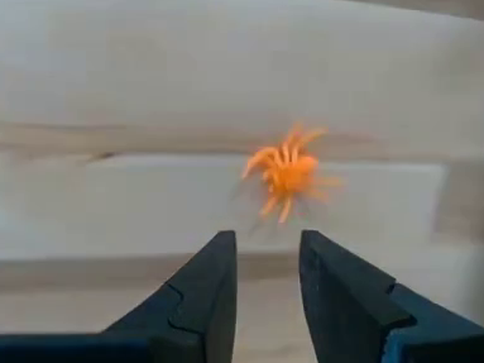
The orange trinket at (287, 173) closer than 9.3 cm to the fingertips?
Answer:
yes
